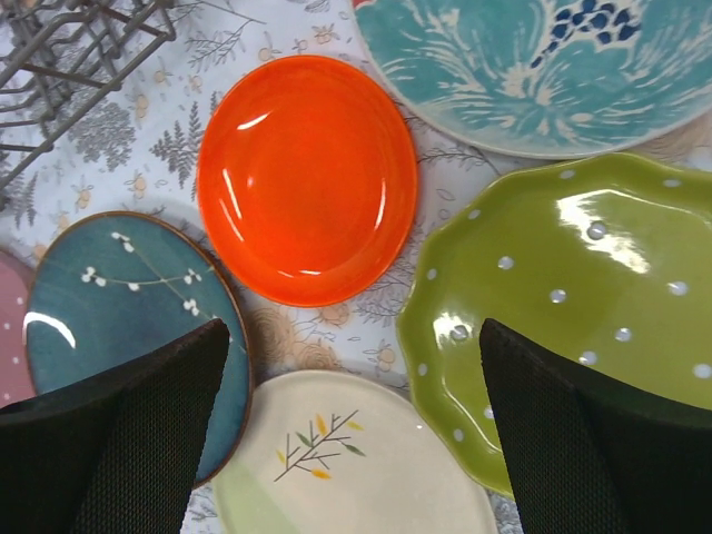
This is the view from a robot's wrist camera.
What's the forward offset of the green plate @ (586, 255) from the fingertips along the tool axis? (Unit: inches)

around 2.8 inches

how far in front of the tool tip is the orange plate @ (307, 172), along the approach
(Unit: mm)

around 143 millimeters

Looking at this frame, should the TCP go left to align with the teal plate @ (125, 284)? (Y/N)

Y

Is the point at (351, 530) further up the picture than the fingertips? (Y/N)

N

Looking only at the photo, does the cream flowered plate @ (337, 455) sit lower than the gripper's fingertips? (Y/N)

Y

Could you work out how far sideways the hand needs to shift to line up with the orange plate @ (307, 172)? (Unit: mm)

30 millimeters left

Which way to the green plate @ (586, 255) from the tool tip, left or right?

right

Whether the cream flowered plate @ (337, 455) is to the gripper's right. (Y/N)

N

